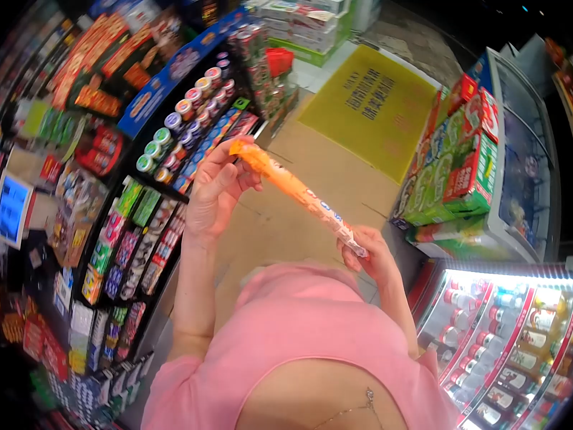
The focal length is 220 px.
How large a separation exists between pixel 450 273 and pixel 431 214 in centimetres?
43.9

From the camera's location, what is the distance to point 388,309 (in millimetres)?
353

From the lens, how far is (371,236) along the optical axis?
350 mm

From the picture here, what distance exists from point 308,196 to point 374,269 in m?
0.184

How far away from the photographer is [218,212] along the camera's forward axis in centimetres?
27.6

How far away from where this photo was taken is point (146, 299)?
0.974 m

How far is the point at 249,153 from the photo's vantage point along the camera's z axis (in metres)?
0.242

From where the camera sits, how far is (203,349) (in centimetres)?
24.1

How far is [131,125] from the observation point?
0.516 meters

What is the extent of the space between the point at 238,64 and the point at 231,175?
0.821m

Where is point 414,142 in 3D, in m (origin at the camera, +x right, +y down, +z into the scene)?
(0.963, -0.551, 1.393)

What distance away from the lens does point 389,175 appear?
1319mm

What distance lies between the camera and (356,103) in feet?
4.664

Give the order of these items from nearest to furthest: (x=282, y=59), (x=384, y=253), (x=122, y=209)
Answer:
(x=384, y=253)
(x=122, y=209)
(x=282, y=59)

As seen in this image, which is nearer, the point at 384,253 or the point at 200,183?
the point at 200,183

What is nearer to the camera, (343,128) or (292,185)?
(292,185)

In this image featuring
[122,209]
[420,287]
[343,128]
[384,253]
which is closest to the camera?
[384,253]

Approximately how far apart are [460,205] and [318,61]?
1.462m

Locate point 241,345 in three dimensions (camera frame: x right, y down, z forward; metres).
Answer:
(-0.046, 0.135, 0.196)

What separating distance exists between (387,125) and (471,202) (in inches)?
40.25

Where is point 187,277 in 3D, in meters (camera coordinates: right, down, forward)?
(-0.143, 0.091, 0.287)

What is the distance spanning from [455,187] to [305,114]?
108.0cm
